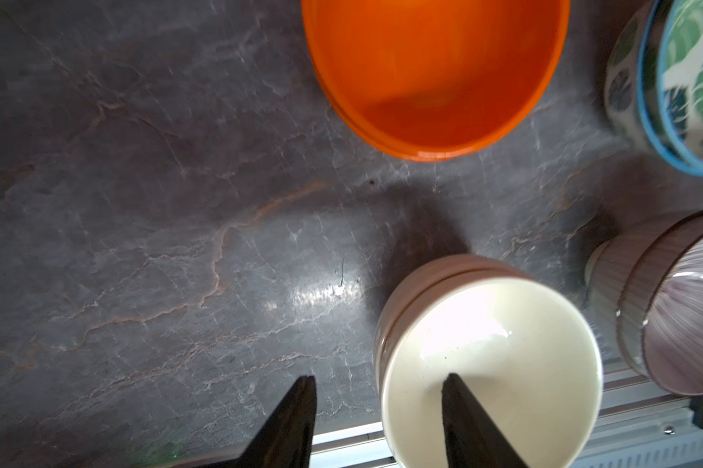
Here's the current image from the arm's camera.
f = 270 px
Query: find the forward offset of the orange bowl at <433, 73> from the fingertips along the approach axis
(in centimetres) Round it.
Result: 12
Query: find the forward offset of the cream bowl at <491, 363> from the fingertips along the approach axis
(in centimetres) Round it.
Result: 6
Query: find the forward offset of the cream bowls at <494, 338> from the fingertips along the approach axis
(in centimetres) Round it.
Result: 7
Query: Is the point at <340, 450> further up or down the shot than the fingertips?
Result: down
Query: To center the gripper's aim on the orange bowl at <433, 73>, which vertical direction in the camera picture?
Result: up
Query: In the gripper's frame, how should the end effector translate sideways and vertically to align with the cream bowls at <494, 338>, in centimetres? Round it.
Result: right by 8; down by 5
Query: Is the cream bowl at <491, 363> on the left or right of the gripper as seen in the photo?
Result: right
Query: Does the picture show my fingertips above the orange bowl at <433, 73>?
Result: no
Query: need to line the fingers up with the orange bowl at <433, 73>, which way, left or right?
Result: right
